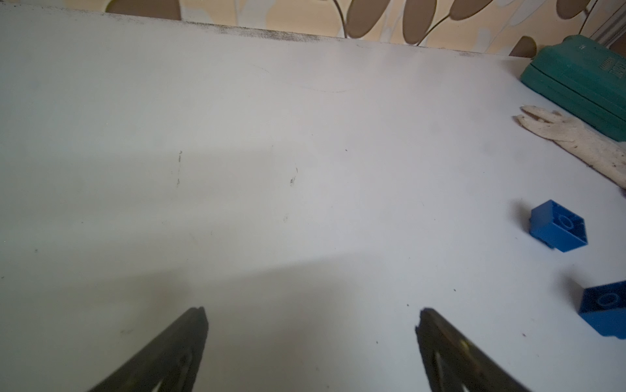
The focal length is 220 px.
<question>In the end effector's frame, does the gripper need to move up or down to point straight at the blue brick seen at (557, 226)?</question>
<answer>down</answer>
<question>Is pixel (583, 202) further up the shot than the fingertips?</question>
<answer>yes</answer>
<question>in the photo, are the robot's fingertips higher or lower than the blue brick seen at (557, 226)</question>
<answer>lower</answer>
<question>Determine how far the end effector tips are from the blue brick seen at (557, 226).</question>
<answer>24.1cm</answer>
